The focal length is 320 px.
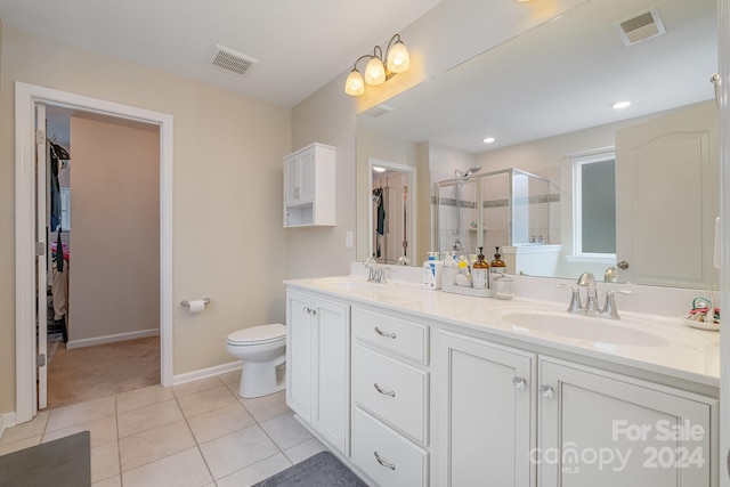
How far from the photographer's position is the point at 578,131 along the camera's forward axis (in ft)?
4.39

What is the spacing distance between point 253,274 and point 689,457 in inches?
113

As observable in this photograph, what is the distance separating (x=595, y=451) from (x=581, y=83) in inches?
52.1

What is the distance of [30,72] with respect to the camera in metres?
2.03

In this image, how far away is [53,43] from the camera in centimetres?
210

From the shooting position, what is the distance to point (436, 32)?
183cm

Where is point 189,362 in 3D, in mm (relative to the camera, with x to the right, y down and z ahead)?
(-1414, 958, 2607)

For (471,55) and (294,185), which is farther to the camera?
(294,185)

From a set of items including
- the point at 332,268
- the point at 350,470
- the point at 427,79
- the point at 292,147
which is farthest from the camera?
the point at 292,147

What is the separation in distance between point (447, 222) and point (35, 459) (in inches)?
97.1

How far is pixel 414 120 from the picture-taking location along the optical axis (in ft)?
6.56

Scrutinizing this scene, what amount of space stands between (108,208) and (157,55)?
2.05 meters

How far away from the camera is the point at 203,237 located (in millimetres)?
2680

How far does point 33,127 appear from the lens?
2043 mm

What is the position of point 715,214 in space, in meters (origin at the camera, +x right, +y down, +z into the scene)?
(1.10, -0.09, 1.01)

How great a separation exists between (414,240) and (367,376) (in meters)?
0.90

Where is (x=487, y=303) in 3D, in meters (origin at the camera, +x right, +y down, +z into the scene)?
(0.53, 0.26, 1.38)

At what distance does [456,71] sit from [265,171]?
193cm

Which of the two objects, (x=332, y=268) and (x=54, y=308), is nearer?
(x=332, y=268)

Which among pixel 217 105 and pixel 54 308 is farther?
pixel 54 308

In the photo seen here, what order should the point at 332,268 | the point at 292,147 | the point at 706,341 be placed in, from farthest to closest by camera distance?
the point at 292,147 → the point at 332,268 → the point at 706,341

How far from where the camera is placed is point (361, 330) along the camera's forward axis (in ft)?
4.90

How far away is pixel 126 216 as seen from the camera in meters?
3.63
